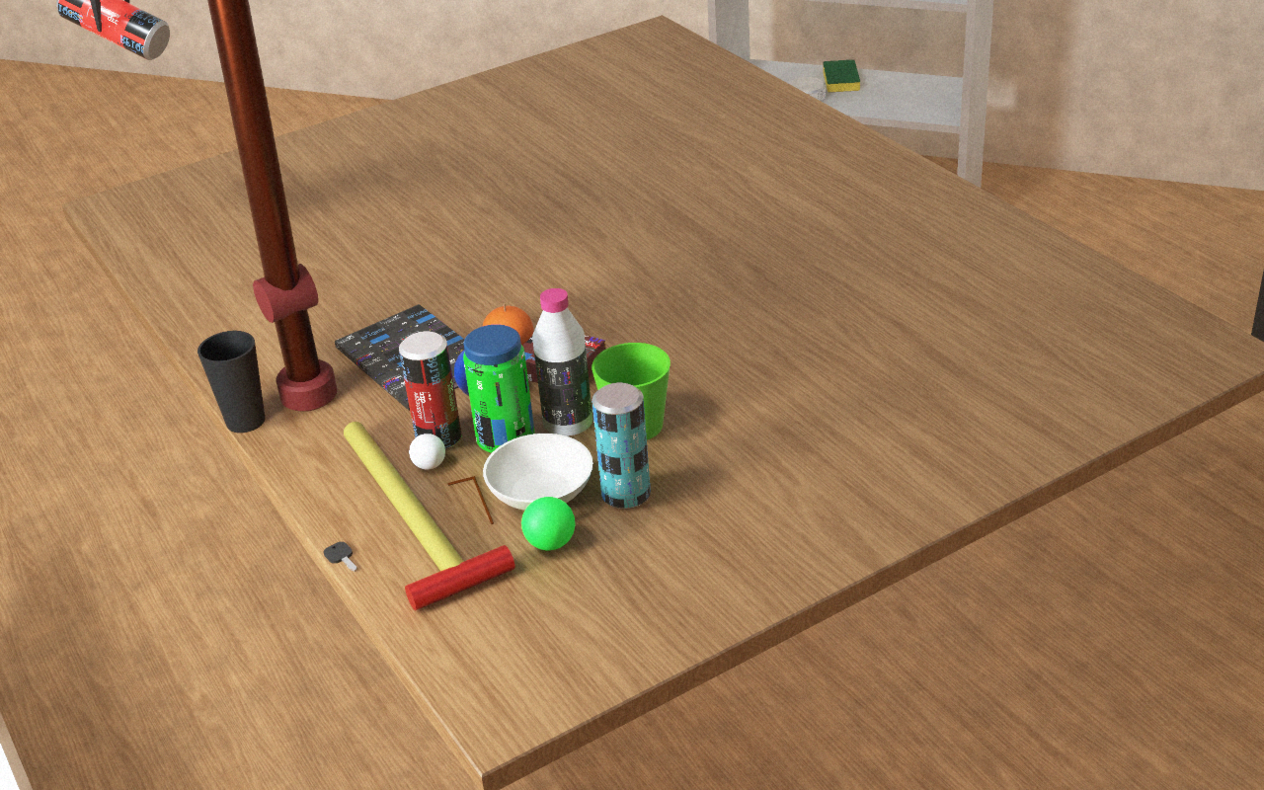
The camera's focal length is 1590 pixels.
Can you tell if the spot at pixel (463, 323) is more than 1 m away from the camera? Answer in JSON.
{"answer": true}

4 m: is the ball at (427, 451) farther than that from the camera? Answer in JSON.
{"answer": false}

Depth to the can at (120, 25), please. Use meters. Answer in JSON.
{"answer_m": 1.96}

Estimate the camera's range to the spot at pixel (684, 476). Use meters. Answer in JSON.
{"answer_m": 1.74}

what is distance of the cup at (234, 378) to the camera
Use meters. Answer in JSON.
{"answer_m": 1.81}

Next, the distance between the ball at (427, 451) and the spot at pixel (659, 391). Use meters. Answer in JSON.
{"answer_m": 0.26}

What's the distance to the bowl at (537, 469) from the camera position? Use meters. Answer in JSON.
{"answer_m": 1.76}

